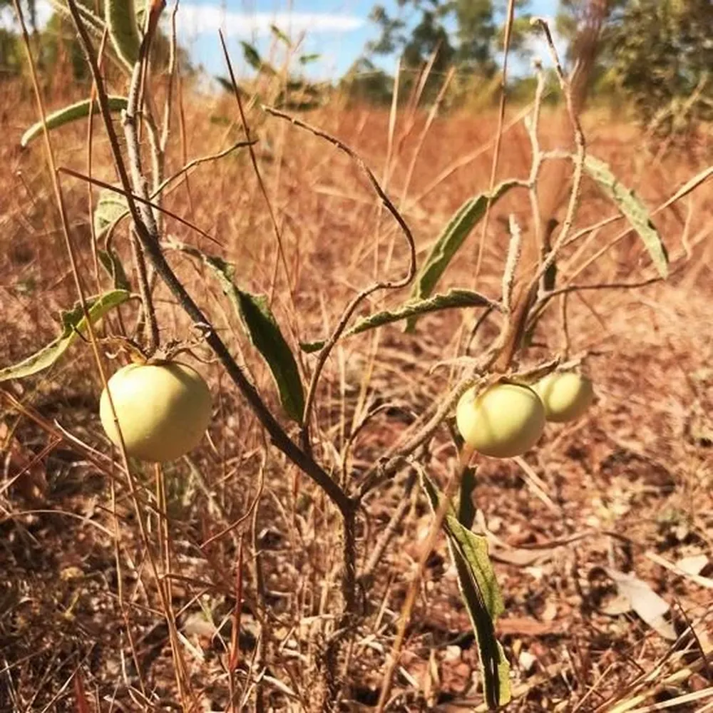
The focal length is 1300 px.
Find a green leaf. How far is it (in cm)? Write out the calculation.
Location: (412, 311)
Edges: (299, 345), (485, 296)
Span in pixels = √((485 − 299)² + (345 − 296)²) = 192 px
True span ≈ 5.4 cm
Distance = focal length × true span / span in pixels = 1300 × 5.4 / 192 = 36.6 cm
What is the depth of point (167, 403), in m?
0.331
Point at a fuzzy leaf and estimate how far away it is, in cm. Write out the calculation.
Location: (478, 597)
Edges: (424, 475), (505, 702)
Span in pixels = √((505 − 424)² + (702 − 475)²) = 241 px
True span ≈ 7.1 cm
Distance = focal length × true span / span in pixels = 1300 × 7.1 / 241 = 38.3 cm
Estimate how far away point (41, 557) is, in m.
0.537
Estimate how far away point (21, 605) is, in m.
0.498
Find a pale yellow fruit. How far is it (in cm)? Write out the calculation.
Location: (156, 409)
Edges: (99, 411), (210, 409)
Span in pixels = √((210 − 99)² + (411 − 409)²) = 111 px
True span ≈ 2.9 cm
Distance = focal length × true span / span in pixels = 1300 × 2.9 / 111 = 34.0 cm
